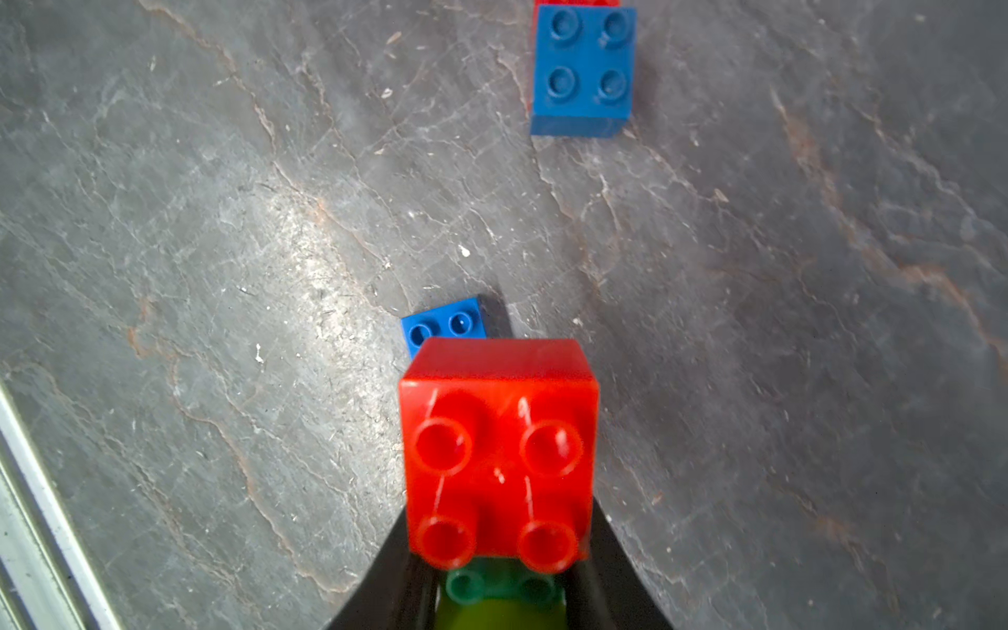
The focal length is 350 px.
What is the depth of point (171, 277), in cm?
15.9
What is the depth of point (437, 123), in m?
0.153
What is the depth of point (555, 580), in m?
0.069
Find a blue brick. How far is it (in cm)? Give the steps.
Pixel: (586, 38)
Edges: (534, 68), (632, 74)
Size in the image = sqrt((632 - 534)^2 + (74 - 68)^2) = 98 px
Actual size ≈ 3.2 cm
Depth = focal length * actual size / size in the image = 350 * 3.2 / 98 = 11.4 cm
